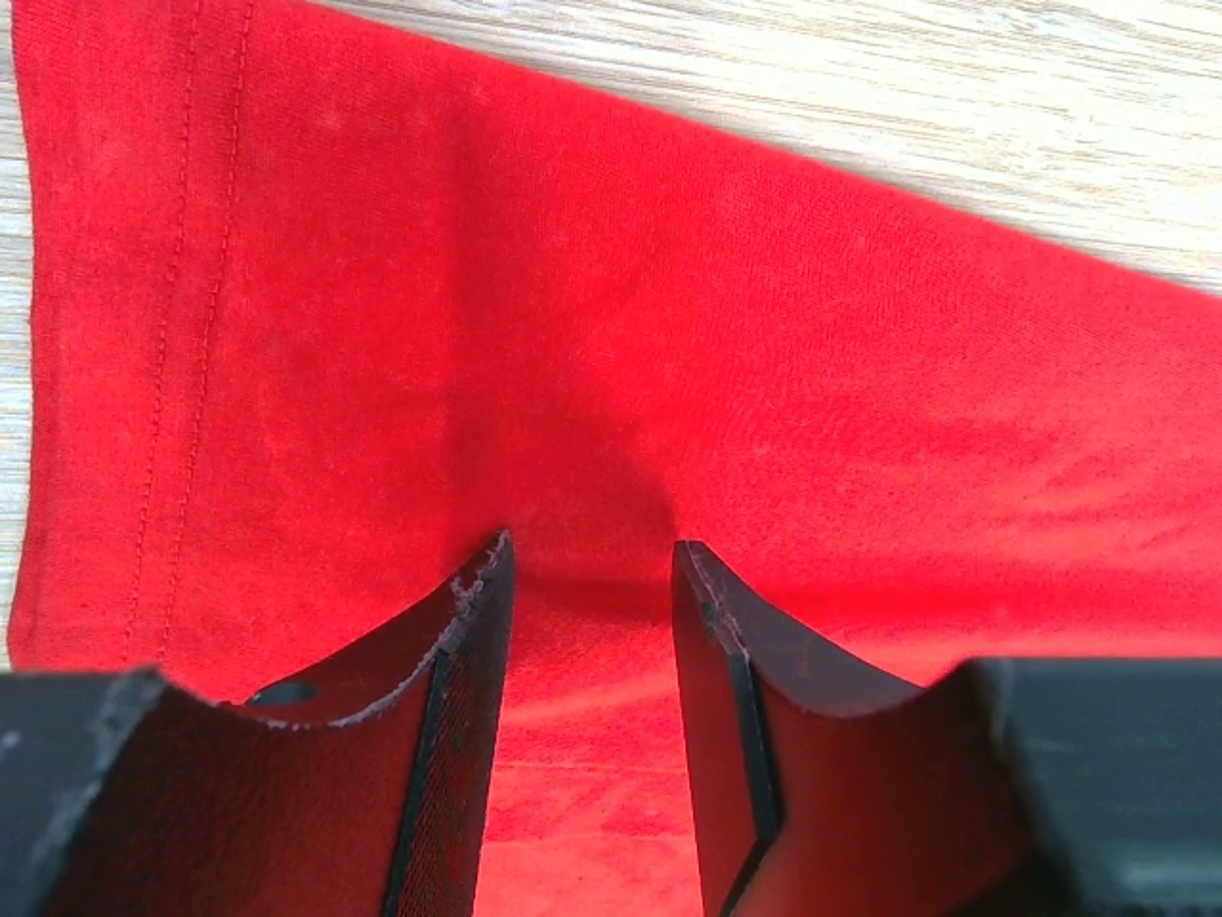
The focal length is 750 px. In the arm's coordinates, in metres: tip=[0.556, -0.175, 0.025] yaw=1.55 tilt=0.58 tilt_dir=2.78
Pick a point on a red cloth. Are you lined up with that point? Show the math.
Red cloth: pixel (388, 295)
Where the gripper would land: (593, 549)
Gap right in the image: about -0.036 m
Gap up in the image: about 0.051 m
Image right, in the arm's axes = (cos(yaw), sin(yaw)) = (cos(1.55), sin(1.55)) = (0.021, 1.000)
Image up, in the arm's axes = (-sin(yaw), cos(yaw)) = (-1.000, 0.021)
Move = gap right * image right + gap up * image up = -0.036 * (0.021, 1.000) + 0.051 * (-1.000, 0.021) = (-0.052, -0.035) m
New position = tip + move = (0.556, -0.175) + (-0.052, -0.035) = (0.504, -0.210) m
Length of the move = sqrt((-0.052)^2 + (-0.035)^2) = 0.063 m
Lined up (within 0.02 m)? 0.063 >= 0.02, so no
